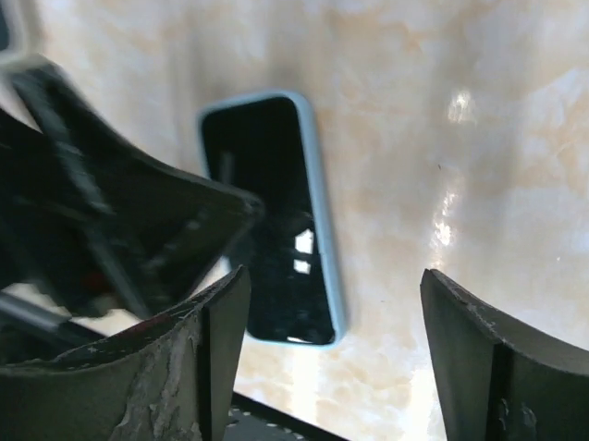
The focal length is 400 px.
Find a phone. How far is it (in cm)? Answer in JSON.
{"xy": [257, 127], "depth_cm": 22.0}
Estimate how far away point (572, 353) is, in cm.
7.6
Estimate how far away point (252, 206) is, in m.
0.209
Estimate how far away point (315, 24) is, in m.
0.202
